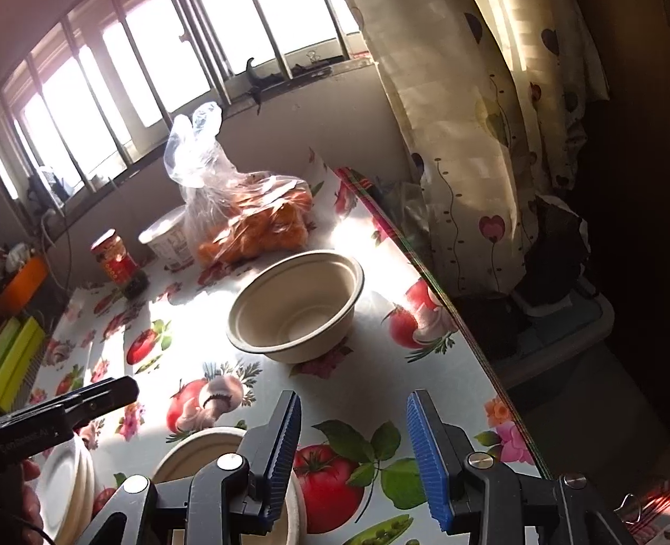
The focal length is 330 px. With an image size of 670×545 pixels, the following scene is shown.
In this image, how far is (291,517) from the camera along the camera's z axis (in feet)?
0.437

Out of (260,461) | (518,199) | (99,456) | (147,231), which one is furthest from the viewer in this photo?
(147,231)

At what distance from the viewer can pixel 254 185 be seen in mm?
481

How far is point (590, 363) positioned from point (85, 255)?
1529 mm

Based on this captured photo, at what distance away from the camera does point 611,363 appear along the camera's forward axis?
72.4 centimetres

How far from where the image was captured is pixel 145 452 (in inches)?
9.99

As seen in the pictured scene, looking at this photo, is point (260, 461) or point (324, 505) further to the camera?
point (324, 505)

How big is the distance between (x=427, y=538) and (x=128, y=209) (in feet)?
2.802

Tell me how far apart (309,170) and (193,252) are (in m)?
0.292

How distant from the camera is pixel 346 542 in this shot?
14.8cm

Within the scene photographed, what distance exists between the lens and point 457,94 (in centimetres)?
37.7

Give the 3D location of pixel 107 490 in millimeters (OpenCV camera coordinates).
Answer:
(-252, 221, 224)

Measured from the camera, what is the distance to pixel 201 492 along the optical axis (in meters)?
0.058

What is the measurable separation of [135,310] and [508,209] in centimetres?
64.3

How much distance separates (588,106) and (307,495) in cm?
90.0

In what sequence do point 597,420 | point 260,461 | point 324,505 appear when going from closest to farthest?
point 260,461, point 324,505, point 597,420

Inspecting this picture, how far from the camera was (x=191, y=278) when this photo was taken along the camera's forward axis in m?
0.514

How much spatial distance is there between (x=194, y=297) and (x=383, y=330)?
31.1 cm

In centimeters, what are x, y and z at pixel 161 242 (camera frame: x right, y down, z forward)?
(-31.1, -6.1, 52.5)

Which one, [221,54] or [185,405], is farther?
[221,54]

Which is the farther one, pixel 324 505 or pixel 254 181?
pixel 254 181

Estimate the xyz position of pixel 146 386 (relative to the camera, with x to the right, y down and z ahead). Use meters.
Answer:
(-0.236, 0.132, 0.334)

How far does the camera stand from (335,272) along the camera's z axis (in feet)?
1.020
